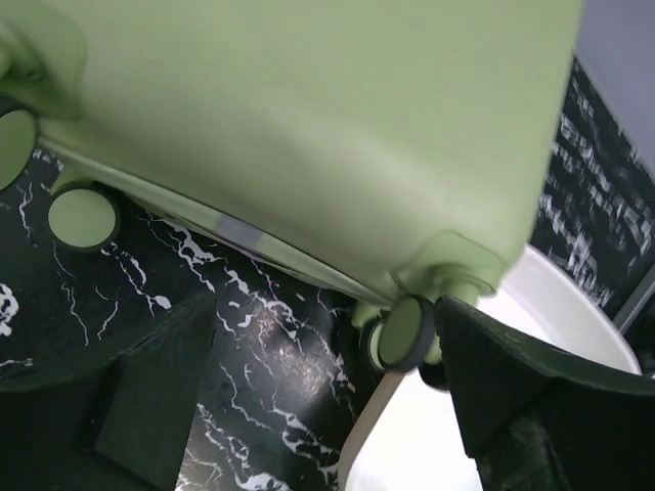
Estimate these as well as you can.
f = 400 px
How far am I from the green wheel at (83,214), measured at the fingertips? Say it as you would aloud.
=> two hundred sixty-seven millimetres
